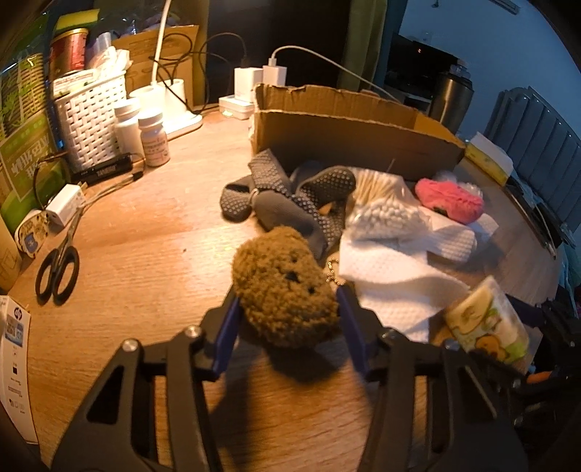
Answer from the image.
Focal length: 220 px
Tell me how wide the brown plush bear is.
=> 4.3 centimeters
What distance is the cardboard box at x=333, y=126 from the camera at?
=> 17.6 centimeters
camera to the brown plush bear distance pls
=> 9.7 centimeters
